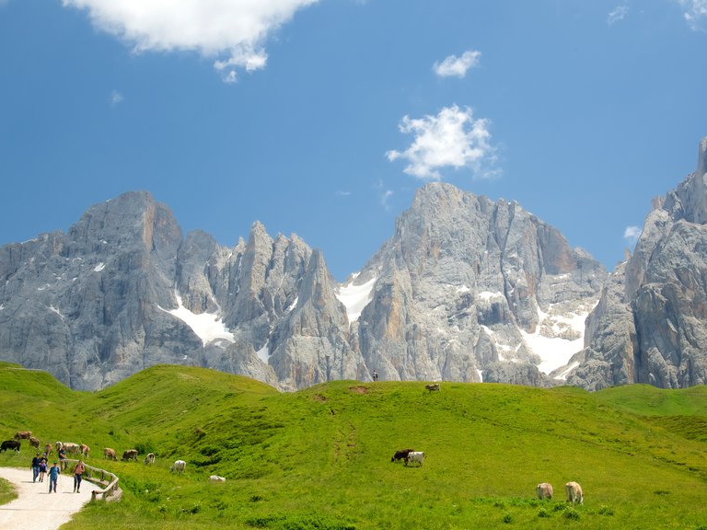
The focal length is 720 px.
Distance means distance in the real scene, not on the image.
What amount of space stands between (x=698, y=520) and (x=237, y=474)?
1382 inches

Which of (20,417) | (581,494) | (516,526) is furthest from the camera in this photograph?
(20,417)

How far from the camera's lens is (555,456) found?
5931cm

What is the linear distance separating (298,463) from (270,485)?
9616 millimetres

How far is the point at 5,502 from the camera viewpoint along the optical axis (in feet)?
120

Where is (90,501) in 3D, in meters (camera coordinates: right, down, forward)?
(-13.77, 12.47, 38.06)

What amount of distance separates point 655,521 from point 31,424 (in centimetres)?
5653

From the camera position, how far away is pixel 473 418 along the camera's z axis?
71774 millimetres

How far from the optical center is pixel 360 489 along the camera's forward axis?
4615 centimetres

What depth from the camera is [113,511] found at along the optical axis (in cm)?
3724

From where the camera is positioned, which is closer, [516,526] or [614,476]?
[516,526]

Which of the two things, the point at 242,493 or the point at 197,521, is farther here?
the point at 242,493

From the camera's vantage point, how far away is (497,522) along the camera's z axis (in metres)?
35.6

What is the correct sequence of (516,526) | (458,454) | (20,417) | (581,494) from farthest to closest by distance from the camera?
(20,417) > (458,454) > (581,494) > (516,526)

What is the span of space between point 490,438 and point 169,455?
3050cm

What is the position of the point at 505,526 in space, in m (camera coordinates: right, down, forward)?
(7.39, 12.72, 34.66)

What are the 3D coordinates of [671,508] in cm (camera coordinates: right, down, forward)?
(1735, 1332, 3879)

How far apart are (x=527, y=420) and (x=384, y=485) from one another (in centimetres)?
2771

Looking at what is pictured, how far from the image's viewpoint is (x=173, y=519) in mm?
38043

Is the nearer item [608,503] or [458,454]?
[608,503]

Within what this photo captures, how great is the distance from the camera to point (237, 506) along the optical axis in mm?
40472

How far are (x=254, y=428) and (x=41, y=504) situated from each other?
33.6 m

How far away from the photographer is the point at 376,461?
5761cm
